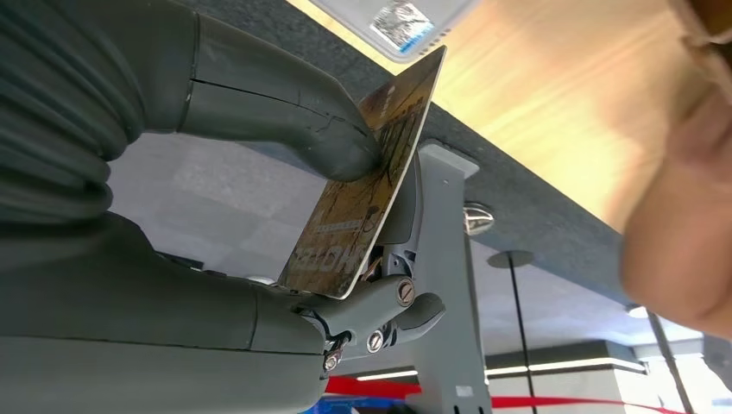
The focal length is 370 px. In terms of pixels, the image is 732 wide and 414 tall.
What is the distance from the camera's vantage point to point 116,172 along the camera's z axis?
1.50 m

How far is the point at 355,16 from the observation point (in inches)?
7.25

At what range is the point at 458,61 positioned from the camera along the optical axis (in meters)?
0.24

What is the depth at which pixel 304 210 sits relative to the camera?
5.938ft
